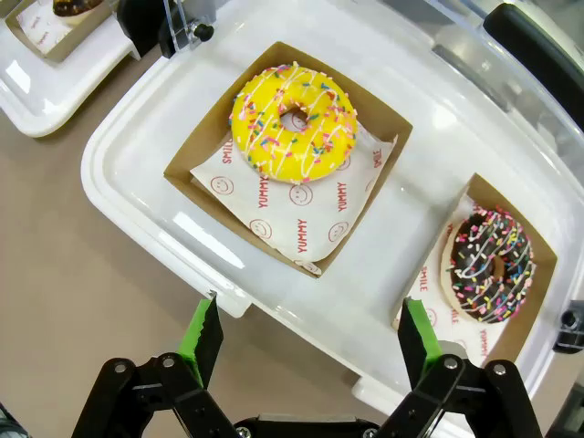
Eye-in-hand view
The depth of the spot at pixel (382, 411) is 21.8cm.
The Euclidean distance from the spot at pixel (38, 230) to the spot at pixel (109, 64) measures 15.7cm.
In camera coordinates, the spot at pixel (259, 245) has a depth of 22.9cm.
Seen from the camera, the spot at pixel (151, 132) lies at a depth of 24.1cm.
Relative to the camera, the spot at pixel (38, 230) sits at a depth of 23.3cm.
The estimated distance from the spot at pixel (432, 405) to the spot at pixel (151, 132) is 25.4cm.
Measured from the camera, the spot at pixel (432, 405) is 7.6cm away.
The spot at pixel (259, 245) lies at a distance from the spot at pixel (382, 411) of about 15.6cm.
